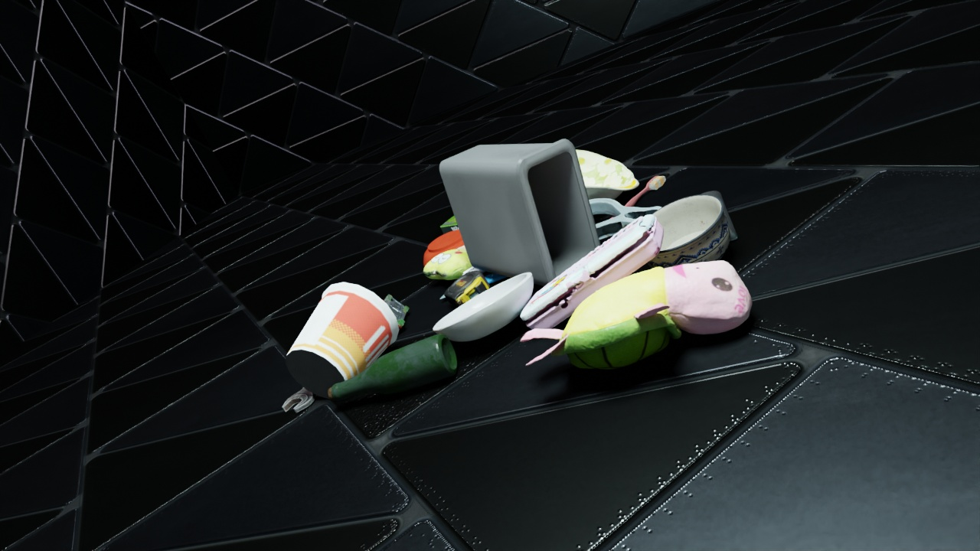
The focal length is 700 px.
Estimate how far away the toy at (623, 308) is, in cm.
73.2
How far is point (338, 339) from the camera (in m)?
0.92
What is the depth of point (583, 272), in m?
0.83
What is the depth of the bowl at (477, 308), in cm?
92.9
